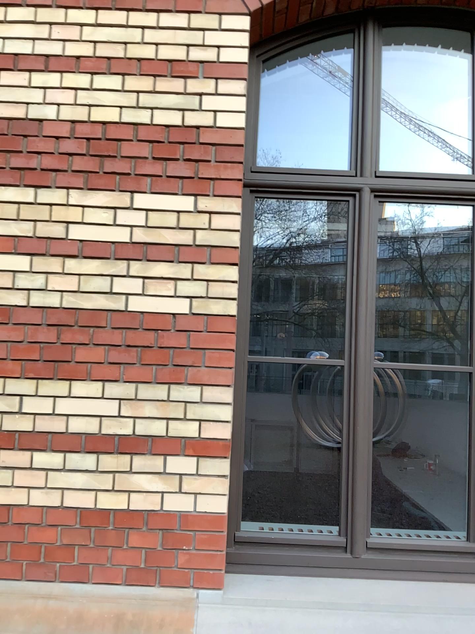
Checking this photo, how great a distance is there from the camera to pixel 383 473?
4.07 metres

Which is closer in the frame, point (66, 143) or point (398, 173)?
point (66, 143)

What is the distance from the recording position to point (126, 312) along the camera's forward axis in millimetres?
2115

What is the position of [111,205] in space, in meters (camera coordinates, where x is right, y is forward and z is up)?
(-0.51, 2.15, 0.43)

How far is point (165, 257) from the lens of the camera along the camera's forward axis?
2.13 meters

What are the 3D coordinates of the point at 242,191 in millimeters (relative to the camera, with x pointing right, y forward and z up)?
(27, 2371, 537)

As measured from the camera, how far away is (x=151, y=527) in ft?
6.70

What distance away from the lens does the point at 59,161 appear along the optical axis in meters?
2.17

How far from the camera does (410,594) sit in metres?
2.06

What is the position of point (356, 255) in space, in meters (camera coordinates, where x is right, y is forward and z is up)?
(0.54, 2.37, 0.25)

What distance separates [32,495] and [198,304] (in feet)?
3.23

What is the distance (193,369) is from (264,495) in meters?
1.06

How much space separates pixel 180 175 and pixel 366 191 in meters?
0.85

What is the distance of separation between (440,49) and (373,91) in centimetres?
71

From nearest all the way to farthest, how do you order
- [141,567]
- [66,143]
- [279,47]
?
[141,567] → [66,143] → [279,47]

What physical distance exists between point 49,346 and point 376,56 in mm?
2008

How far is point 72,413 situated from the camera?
2.08 metres

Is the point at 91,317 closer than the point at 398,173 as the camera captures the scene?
Yes

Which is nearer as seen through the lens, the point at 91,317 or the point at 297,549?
the point at 91,317

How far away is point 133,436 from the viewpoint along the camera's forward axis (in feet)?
6.79

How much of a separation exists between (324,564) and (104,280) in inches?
58.5

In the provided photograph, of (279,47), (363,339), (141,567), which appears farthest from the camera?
(279,47)

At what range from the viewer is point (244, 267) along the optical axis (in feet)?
7.81
